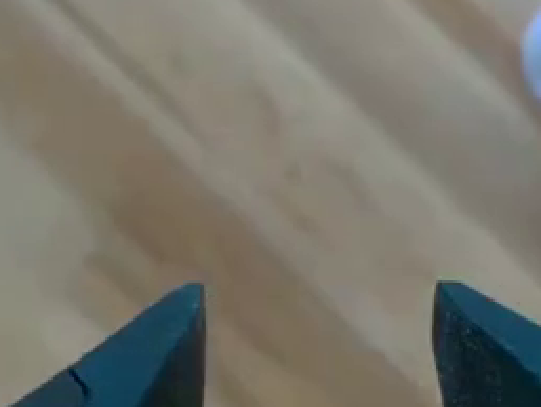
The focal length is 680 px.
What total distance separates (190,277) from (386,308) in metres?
0.07

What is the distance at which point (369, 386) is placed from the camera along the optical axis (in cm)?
24.9

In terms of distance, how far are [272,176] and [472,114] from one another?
0.258ft

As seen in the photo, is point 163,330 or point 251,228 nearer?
point 163,330

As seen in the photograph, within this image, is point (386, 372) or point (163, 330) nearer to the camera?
point (163, 330)

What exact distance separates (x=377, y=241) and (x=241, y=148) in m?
0.06

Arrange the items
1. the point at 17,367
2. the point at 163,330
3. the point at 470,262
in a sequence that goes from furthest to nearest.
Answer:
the point at 470,262
the point at 17,367
the point at 163,330

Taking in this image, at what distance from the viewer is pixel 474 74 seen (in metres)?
0.26

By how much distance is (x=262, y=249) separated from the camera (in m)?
0.24

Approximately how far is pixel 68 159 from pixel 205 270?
6.2cm

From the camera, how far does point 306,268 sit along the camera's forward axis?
0.810 ft

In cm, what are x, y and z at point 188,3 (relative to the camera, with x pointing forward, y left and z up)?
(24.3, 2.9, 7.2)

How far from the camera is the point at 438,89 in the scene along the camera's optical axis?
0.25 m

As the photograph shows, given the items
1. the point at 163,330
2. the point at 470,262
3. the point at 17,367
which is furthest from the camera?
the point at 470,262

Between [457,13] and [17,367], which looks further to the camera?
[457,13]

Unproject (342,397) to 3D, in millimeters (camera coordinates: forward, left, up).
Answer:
(248, -26, -70)

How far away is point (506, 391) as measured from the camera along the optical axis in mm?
81

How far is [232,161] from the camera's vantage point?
24.4 centimetres

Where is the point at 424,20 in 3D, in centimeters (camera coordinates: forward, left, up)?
(25.4, -5.7, 6.8)

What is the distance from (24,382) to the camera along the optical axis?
23.4cm

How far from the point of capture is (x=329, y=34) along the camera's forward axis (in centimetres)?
24.9

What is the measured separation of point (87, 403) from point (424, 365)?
0.20 metres

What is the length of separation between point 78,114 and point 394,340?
0.14 meters
